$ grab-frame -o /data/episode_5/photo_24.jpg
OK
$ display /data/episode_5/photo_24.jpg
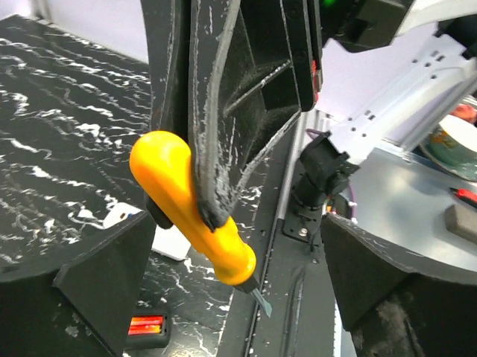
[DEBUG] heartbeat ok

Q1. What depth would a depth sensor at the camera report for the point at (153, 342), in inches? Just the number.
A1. 13.9

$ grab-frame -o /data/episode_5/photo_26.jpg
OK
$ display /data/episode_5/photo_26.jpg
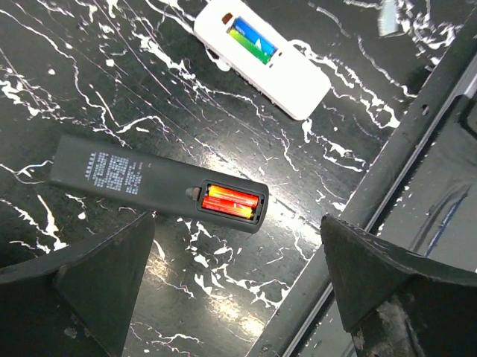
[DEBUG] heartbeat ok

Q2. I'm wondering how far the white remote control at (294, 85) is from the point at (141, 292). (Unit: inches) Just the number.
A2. 9.1

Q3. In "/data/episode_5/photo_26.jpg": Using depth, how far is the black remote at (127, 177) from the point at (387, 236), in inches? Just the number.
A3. 10.1

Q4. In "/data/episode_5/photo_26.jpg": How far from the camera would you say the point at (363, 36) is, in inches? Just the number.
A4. 11.6

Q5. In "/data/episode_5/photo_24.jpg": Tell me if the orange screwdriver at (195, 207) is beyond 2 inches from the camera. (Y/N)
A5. Y

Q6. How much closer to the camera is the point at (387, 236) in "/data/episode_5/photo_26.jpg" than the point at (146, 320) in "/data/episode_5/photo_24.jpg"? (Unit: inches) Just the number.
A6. 2.6

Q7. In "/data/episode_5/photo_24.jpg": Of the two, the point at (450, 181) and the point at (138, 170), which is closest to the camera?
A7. point at (138, 170)

